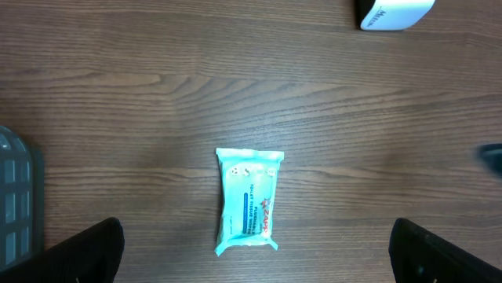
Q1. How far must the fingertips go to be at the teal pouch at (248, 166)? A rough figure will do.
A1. 230 millimetres

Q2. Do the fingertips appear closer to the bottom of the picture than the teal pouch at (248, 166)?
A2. Yes

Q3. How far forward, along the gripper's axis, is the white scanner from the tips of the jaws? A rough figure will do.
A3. 327 millimetres

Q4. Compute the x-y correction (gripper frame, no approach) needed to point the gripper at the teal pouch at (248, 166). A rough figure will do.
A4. Left: 6 millimetres, down: 98 millimetres

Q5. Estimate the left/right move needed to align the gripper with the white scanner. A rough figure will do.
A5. Right: 190 millimetres

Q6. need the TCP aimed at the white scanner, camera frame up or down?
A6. Up

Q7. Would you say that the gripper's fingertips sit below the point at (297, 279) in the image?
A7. No

